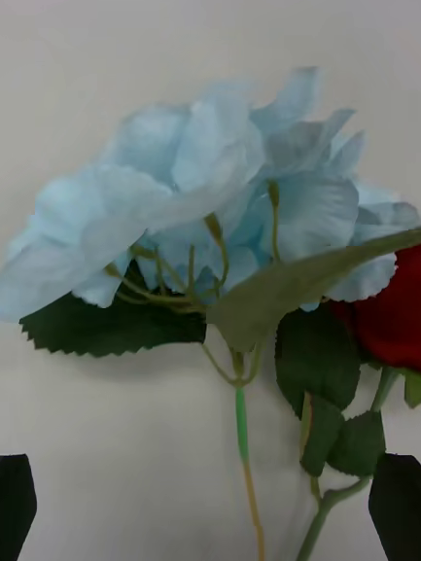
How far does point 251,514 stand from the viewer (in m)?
0.209

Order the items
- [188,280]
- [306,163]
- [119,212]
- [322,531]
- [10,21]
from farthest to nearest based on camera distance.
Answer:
1. [322,531]
2. [10,21]
3. [188,280]
4. [306,163]
5. [119,212]

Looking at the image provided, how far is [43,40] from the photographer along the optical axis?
0.607ft

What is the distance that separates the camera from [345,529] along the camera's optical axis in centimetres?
22.2

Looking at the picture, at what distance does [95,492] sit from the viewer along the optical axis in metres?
0.191

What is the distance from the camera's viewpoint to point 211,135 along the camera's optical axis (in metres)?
0.119

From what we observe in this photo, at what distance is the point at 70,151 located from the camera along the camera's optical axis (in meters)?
0.188

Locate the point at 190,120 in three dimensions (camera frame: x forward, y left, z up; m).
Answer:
(0.128, 0.007, 0.054)

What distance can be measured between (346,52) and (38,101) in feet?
0.574

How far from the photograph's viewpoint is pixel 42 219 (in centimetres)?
11.8

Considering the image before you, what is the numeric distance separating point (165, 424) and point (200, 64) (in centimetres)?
19.2

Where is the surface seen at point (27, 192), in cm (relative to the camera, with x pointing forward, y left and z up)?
(18.4, 8.9, 4.3)

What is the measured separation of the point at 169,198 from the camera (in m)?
0.091

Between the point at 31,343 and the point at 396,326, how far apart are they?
17.2 centimetres

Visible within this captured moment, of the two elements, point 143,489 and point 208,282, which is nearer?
point 208,282

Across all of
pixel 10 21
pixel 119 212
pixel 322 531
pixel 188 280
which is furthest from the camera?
pixel 322 531

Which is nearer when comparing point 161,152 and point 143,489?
point 161,152

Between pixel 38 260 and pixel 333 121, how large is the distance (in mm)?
85

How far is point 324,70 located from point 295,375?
173mm

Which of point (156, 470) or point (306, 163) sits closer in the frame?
point (306, 163)

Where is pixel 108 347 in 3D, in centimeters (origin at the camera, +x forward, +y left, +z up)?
(14.4, 3.9, -2.5)

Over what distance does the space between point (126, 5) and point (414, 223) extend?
0.178 m

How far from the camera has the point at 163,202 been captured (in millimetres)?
91
